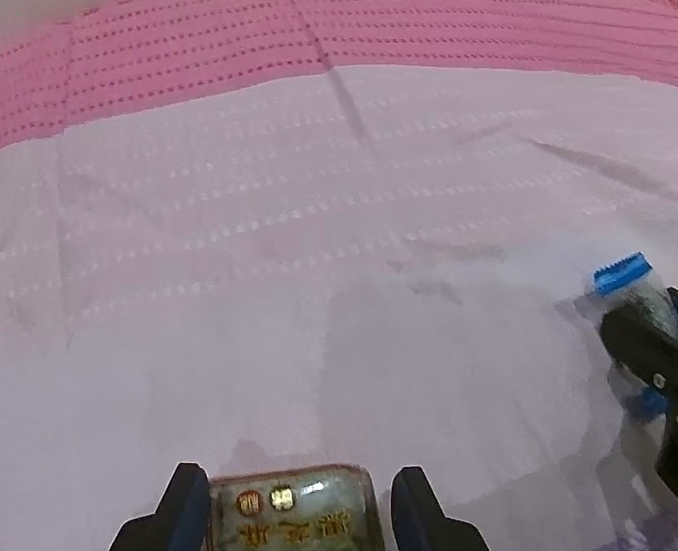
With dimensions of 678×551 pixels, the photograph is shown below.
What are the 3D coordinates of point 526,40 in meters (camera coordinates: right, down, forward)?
(0.130, -0.165, 0.296)

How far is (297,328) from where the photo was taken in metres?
0.167

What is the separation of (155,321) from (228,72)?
15.3 centimetres

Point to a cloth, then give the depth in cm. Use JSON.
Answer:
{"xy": [215, 287], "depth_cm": 17.4}

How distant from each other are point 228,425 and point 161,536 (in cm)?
7.0

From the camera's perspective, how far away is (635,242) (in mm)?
201

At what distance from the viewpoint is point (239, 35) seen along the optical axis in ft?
0.892

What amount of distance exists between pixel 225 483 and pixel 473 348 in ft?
0.314

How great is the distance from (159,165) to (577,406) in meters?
0.197

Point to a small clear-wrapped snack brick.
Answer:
[296,540]

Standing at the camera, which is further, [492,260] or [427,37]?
[427,37]

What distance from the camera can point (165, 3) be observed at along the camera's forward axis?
29.0 centimetres

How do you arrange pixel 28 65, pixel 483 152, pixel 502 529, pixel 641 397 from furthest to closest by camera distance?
pixel 28 65 > pixel 483 152 > pixel 641 397 > pixel 502 529

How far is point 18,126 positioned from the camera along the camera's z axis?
8.86 inches

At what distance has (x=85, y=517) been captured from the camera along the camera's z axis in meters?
0.126

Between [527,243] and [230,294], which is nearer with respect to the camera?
[230,294]

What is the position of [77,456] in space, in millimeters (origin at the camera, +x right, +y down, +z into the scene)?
(-86, 58, 137)

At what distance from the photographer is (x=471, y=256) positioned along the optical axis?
0.187 metres

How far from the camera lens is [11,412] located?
14.3 centimetres
